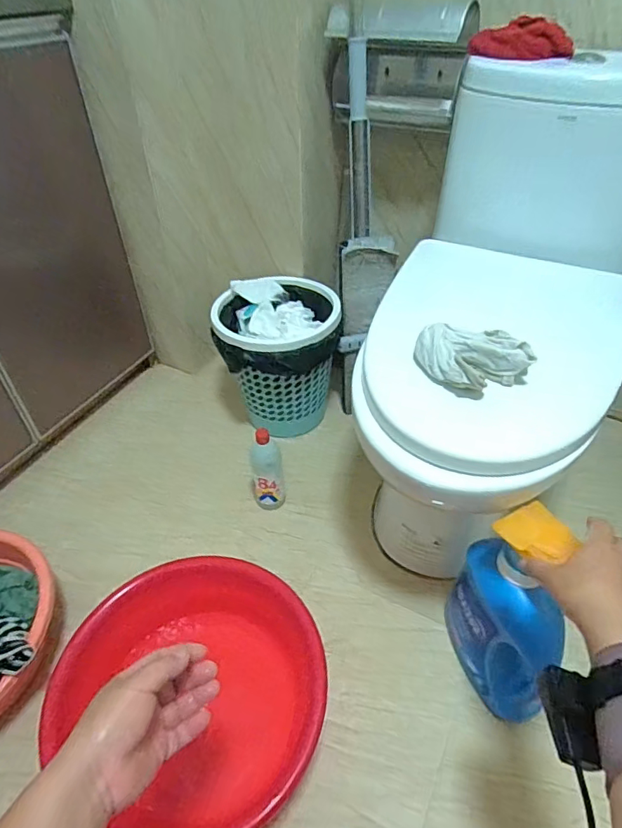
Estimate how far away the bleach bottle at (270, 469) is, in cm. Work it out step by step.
Edge pixels: (262, 428), (270, 510)
Physical size ≈ 16.1 cm
Size in pixels = √((270 − 262)² + (510 − 428)²) = 82 px
Focal length ≈ 490 px
Depth = focal length × physical size / size in pixels = 490 × 16.1 / 82 = 96.2 cm
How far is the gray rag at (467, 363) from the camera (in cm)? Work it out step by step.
Edge pixels: (414, 348), (534, 363)
Physical size ≈ 15.5 cm
Size in pixels = √((534 − 414)² + (363 − 348)²) = 121 px
Depth = focal length × physical size / size in pixels = 490 × 15.5 / 121 = 62.8 cm
